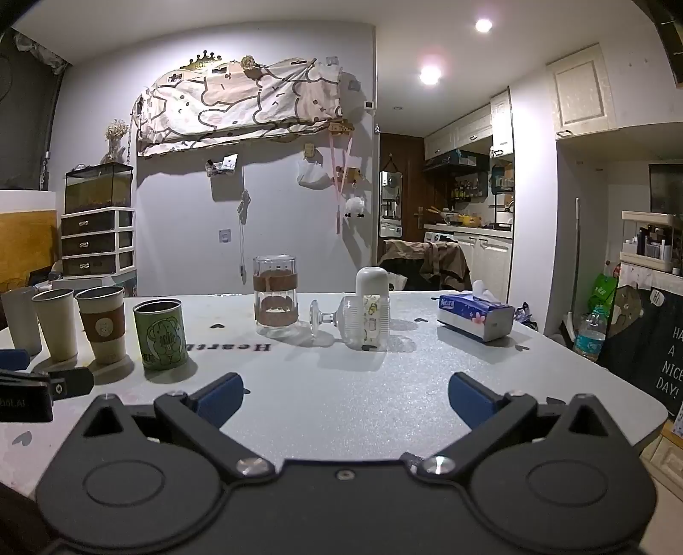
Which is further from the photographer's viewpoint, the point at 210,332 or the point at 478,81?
the point at 478,81

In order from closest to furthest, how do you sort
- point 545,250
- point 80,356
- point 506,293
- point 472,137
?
point 80,356, point 545,250, point 506,293, point 472,137

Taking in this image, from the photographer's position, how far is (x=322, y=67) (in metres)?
1.150

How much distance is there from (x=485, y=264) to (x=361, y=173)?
1357 mm

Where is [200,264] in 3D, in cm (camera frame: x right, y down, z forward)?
(-66.3, -14.4, 130.8)

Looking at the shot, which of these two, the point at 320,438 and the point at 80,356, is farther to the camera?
the point at 80,356

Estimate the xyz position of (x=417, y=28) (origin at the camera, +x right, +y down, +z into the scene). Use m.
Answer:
(0.352, -1.379, 1.169)

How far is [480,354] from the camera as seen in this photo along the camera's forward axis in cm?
44.4

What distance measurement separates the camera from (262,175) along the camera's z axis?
1.261m

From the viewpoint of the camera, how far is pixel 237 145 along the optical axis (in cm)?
120.4

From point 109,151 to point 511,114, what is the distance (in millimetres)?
2352

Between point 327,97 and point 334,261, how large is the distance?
2.393ft

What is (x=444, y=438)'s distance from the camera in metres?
0.263

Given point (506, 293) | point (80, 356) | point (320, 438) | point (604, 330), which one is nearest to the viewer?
point (320, 438)

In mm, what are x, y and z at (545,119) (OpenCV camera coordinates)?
(1138, -1031, 1371)

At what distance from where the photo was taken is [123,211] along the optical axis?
1077mm

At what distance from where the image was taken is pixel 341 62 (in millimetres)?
1180

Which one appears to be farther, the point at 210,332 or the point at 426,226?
the point at 426,226

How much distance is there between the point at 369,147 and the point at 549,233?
3.685 feet

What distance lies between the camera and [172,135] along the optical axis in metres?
1.104

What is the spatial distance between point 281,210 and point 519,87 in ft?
5.671

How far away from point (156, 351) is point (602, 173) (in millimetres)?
2283

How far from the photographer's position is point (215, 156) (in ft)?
3.924
